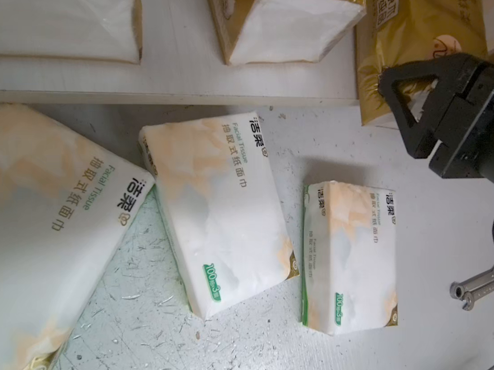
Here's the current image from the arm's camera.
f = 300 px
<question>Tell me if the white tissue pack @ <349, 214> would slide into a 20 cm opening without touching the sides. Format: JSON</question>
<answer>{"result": true}</answer>
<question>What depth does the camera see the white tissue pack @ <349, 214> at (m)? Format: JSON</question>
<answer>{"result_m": 0.282}</answer>
